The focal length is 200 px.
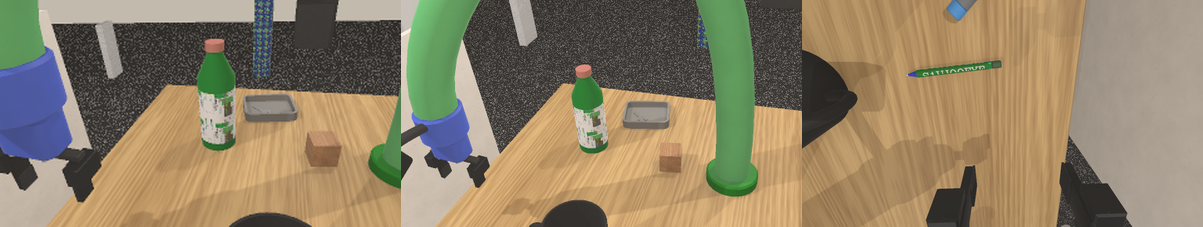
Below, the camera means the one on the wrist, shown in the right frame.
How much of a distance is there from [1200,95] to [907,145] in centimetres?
54.3

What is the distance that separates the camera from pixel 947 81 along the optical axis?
0.23 meters

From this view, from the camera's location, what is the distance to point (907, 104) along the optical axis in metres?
0.23

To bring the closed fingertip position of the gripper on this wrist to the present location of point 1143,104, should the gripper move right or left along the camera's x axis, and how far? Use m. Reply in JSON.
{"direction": "right", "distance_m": 0.378}

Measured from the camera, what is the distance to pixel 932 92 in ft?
0.75

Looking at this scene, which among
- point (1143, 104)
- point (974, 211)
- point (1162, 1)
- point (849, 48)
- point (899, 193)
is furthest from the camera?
point (1143, 104)

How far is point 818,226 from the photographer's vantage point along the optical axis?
305 millimetres

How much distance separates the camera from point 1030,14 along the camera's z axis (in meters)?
0.20

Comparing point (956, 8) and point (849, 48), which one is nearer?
point (956, 8)

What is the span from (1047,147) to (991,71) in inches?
4.97

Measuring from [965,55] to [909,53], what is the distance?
57 mm

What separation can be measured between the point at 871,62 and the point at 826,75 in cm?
4.1

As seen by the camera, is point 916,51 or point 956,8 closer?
point 956,8

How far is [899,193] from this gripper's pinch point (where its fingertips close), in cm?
22.2

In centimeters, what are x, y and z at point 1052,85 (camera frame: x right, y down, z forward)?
(5.8, -3.2, 23.6)

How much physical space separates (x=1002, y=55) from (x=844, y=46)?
15.8cm

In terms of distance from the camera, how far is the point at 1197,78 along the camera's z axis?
415 mm

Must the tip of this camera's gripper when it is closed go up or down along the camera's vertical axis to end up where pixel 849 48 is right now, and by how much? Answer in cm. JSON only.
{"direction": "up", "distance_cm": 10.8}

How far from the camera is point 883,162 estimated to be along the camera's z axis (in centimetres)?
26.4

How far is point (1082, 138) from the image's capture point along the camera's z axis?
966 mm

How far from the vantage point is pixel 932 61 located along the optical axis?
0.707 feet

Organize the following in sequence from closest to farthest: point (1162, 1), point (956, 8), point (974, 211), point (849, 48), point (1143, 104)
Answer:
point (956, 8), point (849, 48), point (974, 211), point (1162, 1), point (1143, 104)

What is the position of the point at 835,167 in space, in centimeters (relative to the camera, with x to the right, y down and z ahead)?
(-21.5, 7.0, 26.3)

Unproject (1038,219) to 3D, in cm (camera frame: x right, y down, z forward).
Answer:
(5.8, 17.2, 33.1)

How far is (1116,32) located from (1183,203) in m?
0.51

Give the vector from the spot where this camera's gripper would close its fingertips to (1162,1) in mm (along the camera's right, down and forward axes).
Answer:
(370, -309, 340)

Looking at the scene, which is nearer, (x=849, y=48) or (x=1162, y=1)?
(x=849, y=48)
